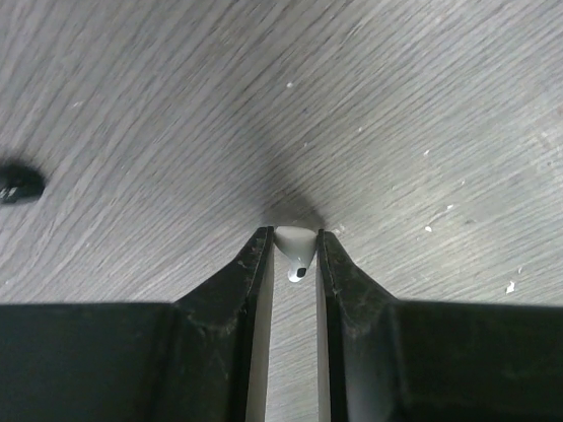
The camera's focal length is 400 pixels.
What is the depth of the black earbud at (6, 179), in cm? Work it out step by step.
Physical size ≈ 1.4 cm
Opposite edges: (3, 163), (11, 204)
Size in the image = √((11 − 3)² + (204 − 163)²) = 42 px
Depth = focal length × physical size / size in the image = 400 × 1.4 / 42 = 13.3 cm
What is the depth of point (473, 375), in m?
0.031
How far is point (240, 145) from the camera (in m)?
0.127
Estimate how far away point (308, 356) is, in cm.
22.5
